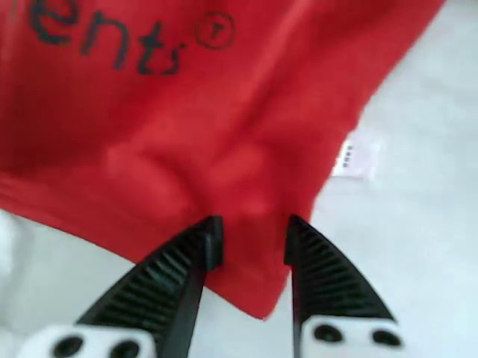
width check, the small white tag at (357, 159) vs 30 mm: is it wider No
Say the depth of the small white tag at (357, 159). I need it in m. 0.123
